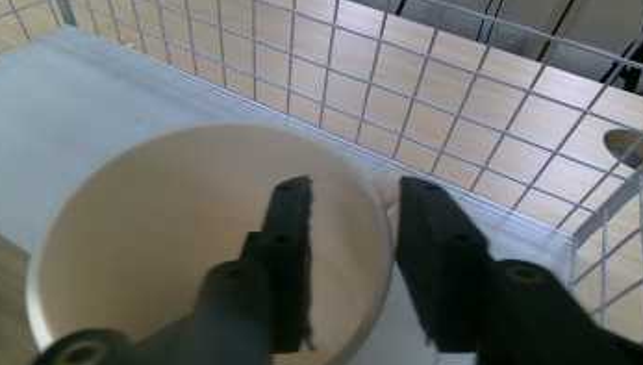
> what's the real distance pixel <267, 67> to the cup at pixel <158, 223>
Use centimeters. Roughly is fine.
22 cm
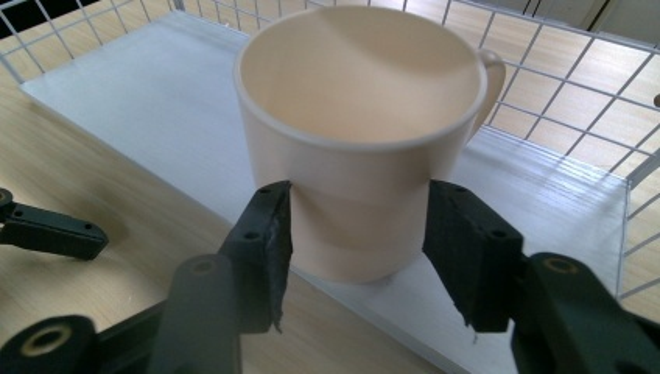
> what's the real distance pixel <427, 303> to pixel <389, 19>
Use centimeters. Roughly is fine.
13 cm
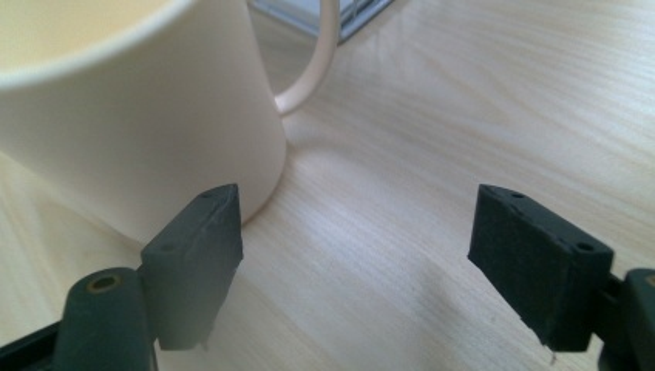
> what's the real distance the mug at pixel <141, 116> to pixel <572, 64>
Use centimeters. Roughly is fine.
21 cm
